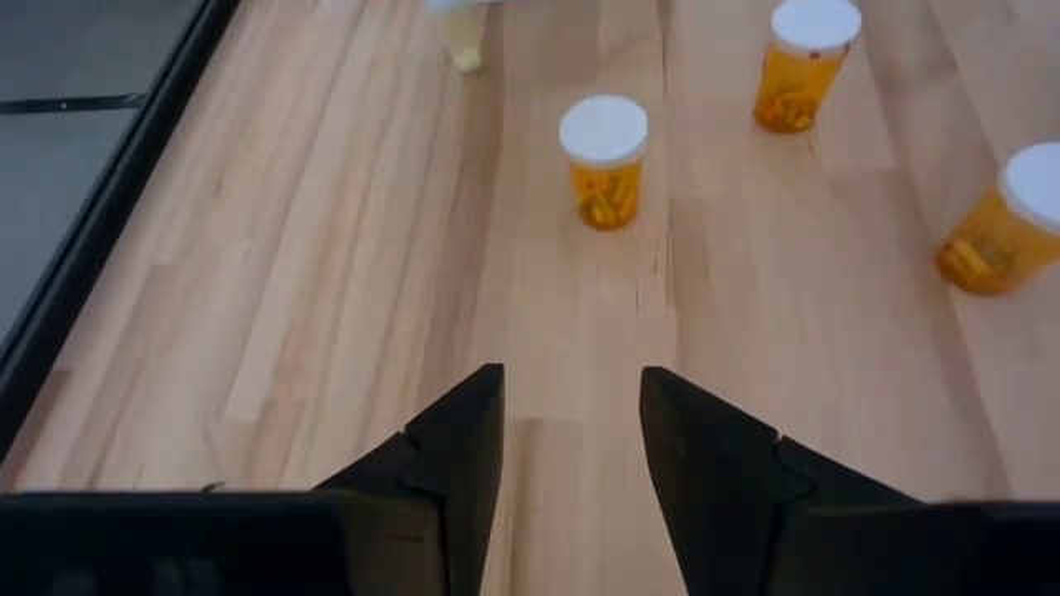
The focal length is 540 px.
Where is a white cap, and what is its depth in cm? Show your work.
Position in the image: (605, 121)
Edge pixels: (560, 130), (646, 130)
Span in pixels = 646 - 560 = 86 px
True span ~ 4.4 cm
Distance = focal length * true span / span in pixels = 540 * 4.4 / 86 = 27.6 cm
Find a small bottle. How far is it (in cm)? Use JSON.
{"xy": [469, 43], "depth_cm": 40.9}
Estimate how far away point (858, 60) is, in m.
0.361
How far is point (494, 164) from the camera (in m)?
0.364
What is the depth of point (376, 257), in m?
0.342
